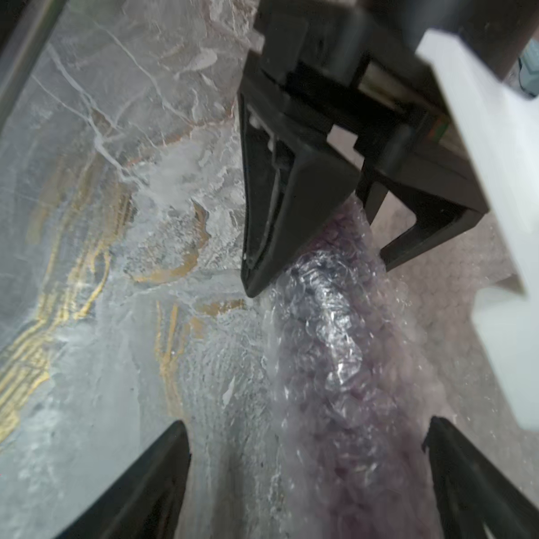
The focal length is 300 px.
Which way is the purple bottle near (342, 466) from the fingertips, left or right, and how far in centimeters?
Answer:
Right 0.9 cm.
